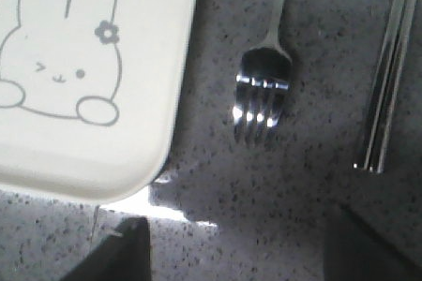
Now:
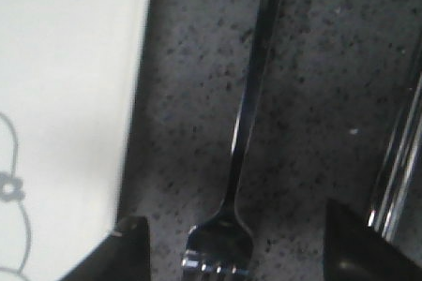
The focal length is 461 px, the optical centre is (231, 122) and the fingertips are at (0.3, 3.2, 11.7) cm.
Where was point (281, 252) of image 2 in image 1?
[313, 92]
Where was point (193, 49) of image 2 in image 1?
out of view
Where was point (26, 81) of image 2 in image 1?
out of view
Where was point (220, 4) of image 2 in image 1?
out of view
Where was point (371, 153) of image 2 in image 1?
[380, 10]
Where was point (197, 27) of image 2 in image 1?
out of view
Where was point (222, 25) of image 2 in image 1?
out of view
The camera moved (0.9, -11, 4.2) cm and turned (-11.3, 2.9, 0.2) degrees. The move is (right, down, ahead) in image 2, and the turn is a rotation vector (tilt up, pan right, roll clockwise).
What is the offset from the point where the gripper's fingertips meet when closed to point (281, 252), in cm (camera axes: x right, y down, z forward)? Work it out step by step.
Match in image 1: (313, 92)
Lens distortion: small
Corrected for the turn = (313, 92) rotated by (11.3, -2.9, -0.2) degrees = (291, -1)
Shift in y = -1 - 252 = -253 px
Pixels from centre = -1 - 122 = -123 px
Depth = (focal length * move down - pixels from centre * move ahead) / shift = (461 * (-11) - (-123) * 4.2) / (-253) = (-5071 - (-516.6)) / (-253) = -4554.4 / (-253) = 18.0 cm
Right of the camera = (x - centre x) * depth / focal length = (281 - 231) * 18.0 / 461 = 2.0 cm
Down from the camera = (y - centre y) * depth / focal length = (252 - 122) * 18.0 / 461 = 5.1 cm
From the fingertips = (right, down, depth) - fingertips = (2.0, 5.1, 18.0) - (0.3, 3.2, 11.7) = (1.7, 1.9, 6.3) cm
If I closed now, would that point be between the fingertips? no
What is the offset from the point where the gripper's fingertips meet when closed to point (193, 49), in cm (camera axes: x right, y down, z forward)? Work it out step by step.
Match in image 1: out of view, so can't triangulate
Estimated depth: about 16.3 cm
Right of the camera = (x - centre x) * depth / focal length = (193 - 231) * 16.3 / 461 = -1.3 cm
Down from the camera = (y - centre y) * depth / focal length = (49 - 122) * 16.3 / 461 = -2.6 cm
From the fingertips = (right, down, depth) - fingertips = (-1.3, -2.6, 16.3) - (0.3, 3.2, 11.7) = (-1.6, -5.8, 4.6) cm
If I closed now, would that point be between the fingertips? no
